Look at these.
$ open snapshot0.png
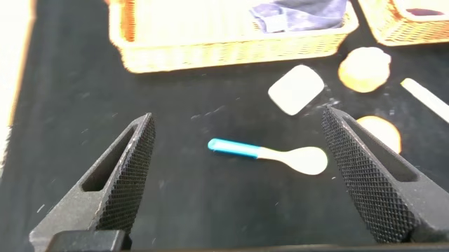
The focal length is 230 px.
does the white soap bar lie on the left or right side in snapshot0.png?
right
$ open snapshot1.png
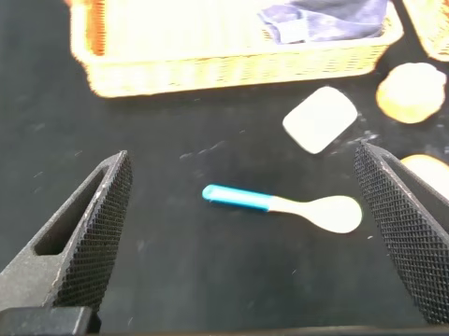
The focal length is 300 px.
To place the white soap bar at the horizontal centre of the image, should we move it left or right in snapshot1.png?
left
